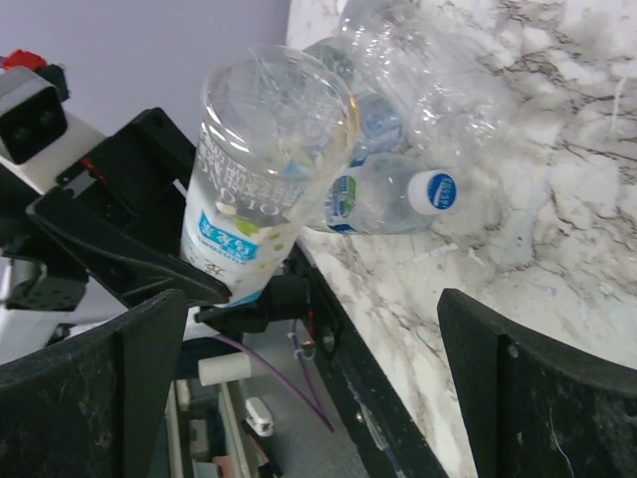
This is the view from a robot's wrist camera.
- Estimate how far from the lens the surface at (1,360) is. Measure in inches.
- 18.1 inches
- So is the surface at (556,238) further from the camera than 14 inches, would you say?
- No
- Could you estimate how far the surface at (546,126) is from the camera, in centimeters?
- 24.9 centimeters
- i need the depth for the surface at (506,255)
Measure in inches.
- 11.1 inches
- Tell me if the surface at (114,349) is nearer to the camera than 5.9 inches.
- Yes
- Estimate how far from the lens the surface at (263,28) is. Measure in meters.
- 0.668 meters
